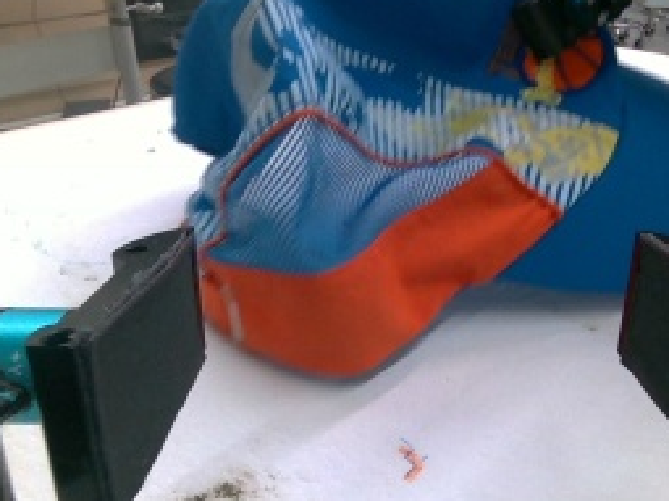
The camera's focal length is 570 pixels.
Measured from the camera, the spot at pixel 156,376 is 80 millimeters away.
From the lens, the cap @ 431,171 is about 193 millimeters away.
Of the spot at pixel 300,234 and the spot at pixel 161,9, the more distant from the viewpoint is the spot at pixel 161,9.
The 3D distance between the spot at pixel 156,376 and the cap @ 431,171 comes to 134 millimeters.
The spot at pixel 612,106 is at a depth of 199 millimeters.
